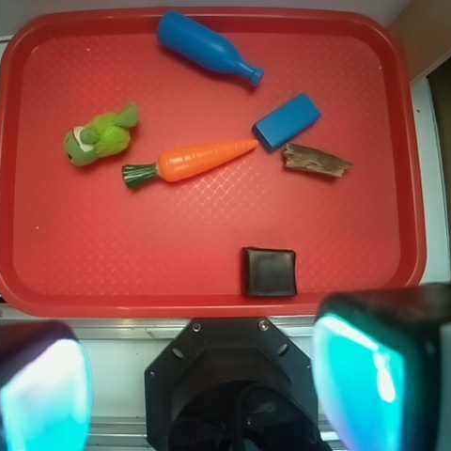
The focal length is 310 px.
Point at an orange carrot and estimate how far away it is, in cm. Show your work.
Location: (192, 162)
Opposite edges: (123, 179), (258, 145)
Size in the image = sqrt((258 - 123)^2 + (179 - 145)^2) = 139 px
True size ≈ 12.7 cm
Depth = focal length * true size / size in the image = 310 * 12.7 / 139 = 28.3 cm
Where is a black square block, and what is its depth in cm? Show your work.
Location: (271, 272)
Opposite edges: (243, 272), (294, 272)
Size in the image = 294 - 243 = 51 px
True size ≈ 4.4 cm
Depth = focal length * true size / size in the image = 310 * 4.4 / 51 = 26.7 cm
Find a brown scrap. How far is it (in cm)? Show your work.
Location: (316, 160)
Opposite edges: (283, 154), (348, 169)
Size in the image = sqrt((348 - 283)^2 + (169 - 154)^2) = 67 px
True size ≈ 6.3 cm
Depth = focal length * true size / size in the image = 310 * 6.3 / 67 = 29.1 cm
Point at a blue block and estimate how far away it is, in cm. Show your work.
Location: (286, 120)
Opposite edges: (277, 109), (295, 134)
Size in the image = sqrt((295 - 277)^2 + (134 - 109)^2) = 31 px
True size ≈ 3.0 cm
Depth = focal length * true size / size in the image = 310 * 3.0 / 31 = 30.0 cm
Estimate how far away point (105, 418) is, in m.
0.27
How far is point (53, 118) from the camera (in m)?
0.30
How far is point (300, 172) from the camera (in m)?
0.29
